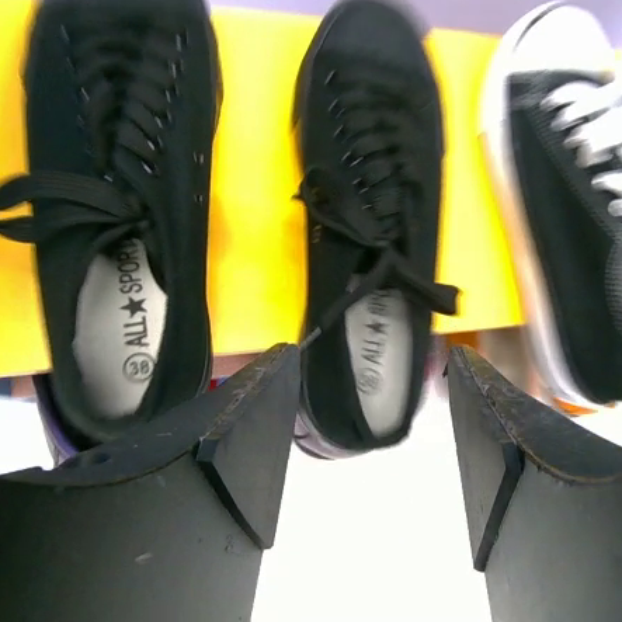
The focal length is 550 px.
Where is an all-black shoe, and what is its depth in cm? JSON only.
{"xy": [367, 110], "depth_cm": 27.6}
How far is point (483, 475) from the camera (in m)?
0.10
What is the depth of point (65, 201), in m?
0.20
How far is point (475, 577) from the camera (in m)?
0.56
